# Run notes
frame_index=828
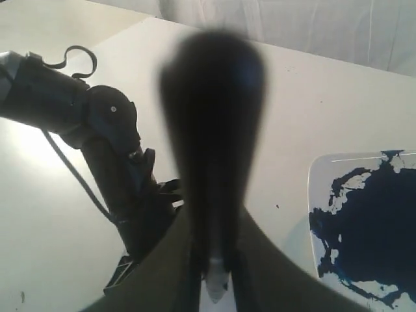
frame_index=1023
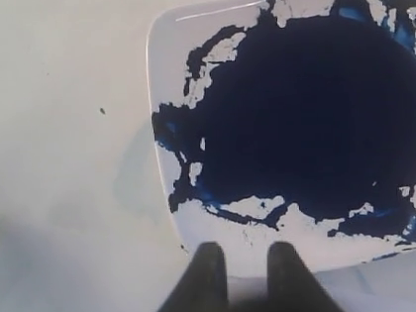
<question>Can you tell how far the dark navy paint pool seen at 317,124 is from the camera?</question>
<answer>The dark navy paint pool seen at 317,124 sits about 37 centimeters away.</answer>
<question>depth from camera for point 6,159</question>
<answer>Roughly 38 centimeters.</answer>
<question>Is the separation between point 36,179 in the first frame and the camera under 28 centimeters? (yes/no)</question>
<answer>no</answer>
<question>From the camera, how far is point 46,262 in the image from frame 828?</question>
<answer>Close to 48 centimeters.</answer>
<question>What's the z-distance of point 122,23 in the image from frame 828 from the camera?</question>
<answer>Looks like 127 centimeters.</answer>
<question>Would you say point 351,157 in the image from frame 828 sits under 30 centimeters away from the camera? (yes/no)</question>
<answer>no</answer>
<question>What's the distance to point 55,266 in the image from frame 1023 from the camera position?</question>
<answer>34 centimeters, roughly.</answer>
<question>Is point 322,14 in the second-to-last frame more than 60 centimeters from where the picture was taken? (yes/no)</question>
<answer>yes</answer>
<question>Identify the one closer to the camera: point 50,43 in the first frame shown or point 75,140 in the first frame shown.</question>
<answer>Pretty sure it's point 75,140 in the first frame shown.</answer>
